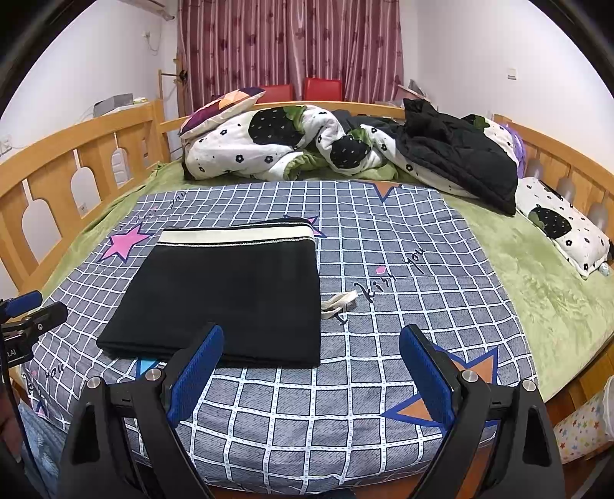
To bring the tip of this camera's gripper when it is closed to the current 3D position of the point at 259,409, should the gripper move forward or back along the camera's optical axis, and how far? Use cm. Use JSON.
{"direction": "forward", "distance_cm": 9.0}

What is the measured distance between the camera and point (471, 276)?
0.382 metres

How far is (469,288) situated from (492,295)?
52 mm

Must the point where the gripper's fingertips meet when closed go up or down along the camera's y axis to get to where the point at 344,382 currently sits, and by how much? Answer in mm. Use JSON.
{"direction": "down", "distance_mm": 104}

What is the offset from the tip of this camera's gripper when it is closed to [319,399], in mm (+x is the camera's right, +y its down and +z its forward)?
(7, 118, 104)

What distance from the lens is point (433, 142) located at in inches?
28.15

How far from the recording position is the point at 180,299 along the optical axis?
30.7 cm

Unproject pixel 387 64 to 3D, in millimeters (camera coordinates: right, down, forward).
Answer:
(793, -2062, 1736)

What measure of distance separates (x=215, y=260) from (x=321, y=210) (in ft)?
0.997

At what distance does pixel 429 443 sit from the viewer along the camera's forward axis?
7.08 inches

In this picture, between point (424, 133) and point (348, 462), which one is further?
point (424, 133)

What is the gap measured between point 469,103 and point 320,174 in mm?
1530

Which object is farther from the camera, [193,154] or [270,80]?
[270,80]

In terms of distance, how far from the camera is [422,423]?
0.201 meters

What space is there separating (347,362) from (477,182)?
0.740m

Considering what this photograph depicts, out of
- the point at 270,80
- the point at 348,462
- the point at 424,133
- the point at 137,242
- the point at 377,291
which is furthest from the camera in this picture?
the point at 270,80

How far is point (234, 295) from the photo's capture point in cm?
31.2

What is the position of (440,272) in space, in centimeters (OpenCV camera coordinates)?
(24.3, 2.0, 40.0)

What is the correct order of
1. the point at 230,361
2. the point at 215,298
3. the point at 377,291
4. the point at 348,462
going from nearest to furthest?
1. the point at 348,462
2. the point at 230,361
3. the point at 215,298
4. the point at 377,291

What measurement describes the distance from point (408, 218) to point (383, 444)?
0.508 metres

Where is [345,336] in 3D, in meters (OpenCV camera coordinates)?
(0.044, 0.099, 0.302)

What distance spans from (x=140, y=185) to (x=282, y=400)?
3.547 ft

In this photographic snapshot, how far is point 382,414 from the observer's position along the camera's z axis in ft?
0.710

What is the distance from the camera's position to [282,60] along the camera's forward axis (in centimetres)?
168.0

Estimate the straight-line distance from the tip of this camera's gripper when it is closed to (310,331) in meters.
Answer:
0.163

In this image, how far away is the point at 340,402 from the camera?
22.9 cm

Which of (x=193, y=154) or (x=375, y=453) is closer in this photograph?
(x=375, y=453)
